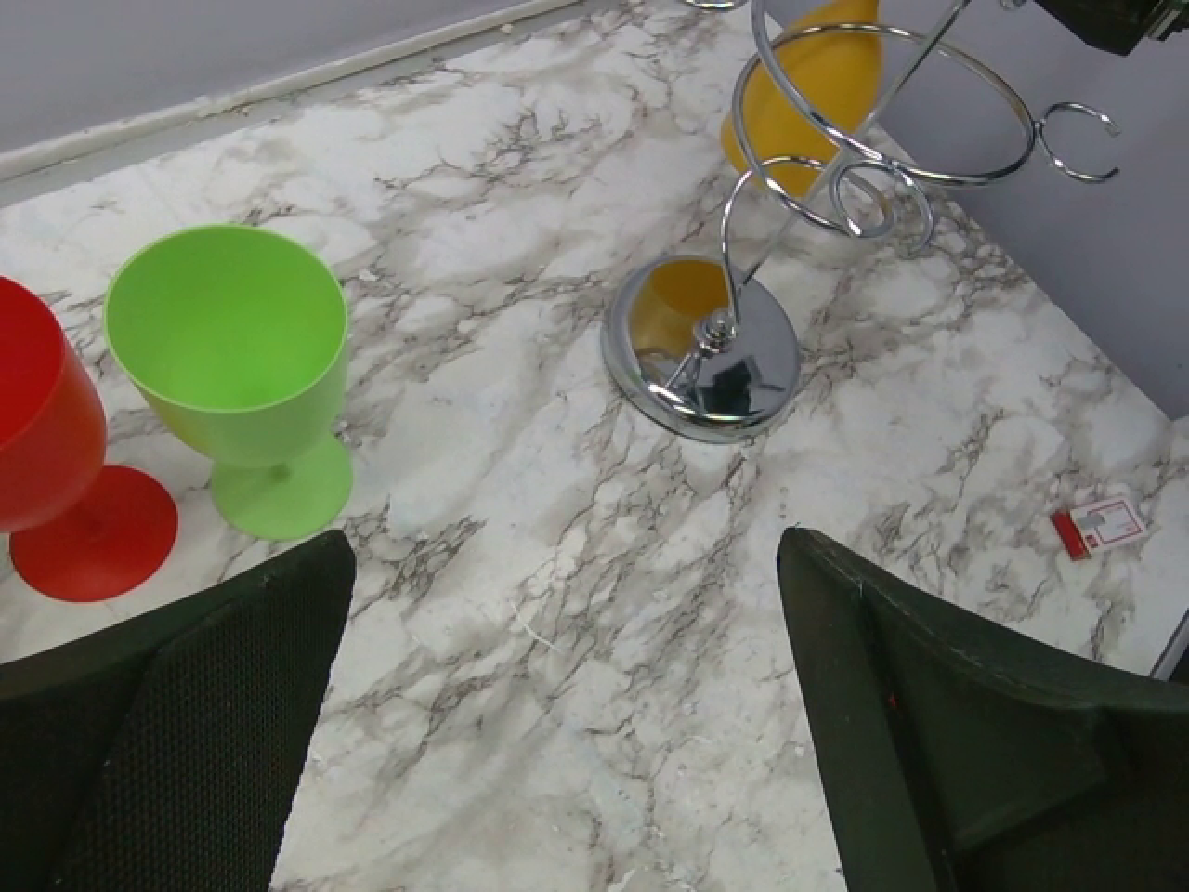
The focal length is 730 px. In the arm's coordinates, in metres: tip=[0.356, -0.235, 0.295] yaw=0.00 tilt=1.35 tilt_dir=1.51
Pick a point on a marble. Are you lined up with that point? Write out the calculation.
Marble: pixel (563, 710)
Going straight down, the gripper lands at: (452, 716)
Offset right in the picture ≈ 0.061 m
Offset up in the picture ≈ 0.005 m
Picture right, in the arm's axes = (cos(yaw), sin(yaw)) = (cos(0.00), sin(0.00)) = (1.000, 0.000)
Picture up, in the arm's axes = (-sin(yaw), cos(yaw)) = (0.000, 1.000)
Move = offset right · picture right + offset up · picture up = 0.061 · (1.000, 0.000) + 0.005 · (0.000, 1.000) = (0.061, 0.005) m
New position = tip + move = (0.356, -0.235) + (0.061, 0.005) = (0.417, -0.230) m
Distance to move = √(0.061² + 0.005²) = 0.061 m
Lined up (within 0.02 m)? 0.061 ≥ 0.02, so no
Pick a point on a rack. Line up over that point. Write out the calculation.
Rack: pixel (712, 372)
Going straight down, the gripper lands at: (452, 716)
Offset right in the picture ≈ 0.155 m
Offset up in the picture ≈ 0.226 m
Picture right, in the arm's axes = (cos(yaw), sin(yaw)) = (cos(0.00), sin(0.00)) = (1.000, 0.000)
Picture up, in the arm's axes = (-sin(yaw), cos(yaw)) = (0.000, 1.000)
Move = offset right · picture right + offset up · picture up = 0.155 · (1.000, 0.000) + 0.226 · (0.000, 1.000) = (0.155, 0.226) m
New position = tip + move = (0.356, -0.235) + (0.155, 0.226) = (0.511, -0.009) m
Distance to move = √(0.155² + 0.226²) = 0.274 m
Lined up to begin with (within 0.02 m)? 0.274 ≥ 0.02, so no
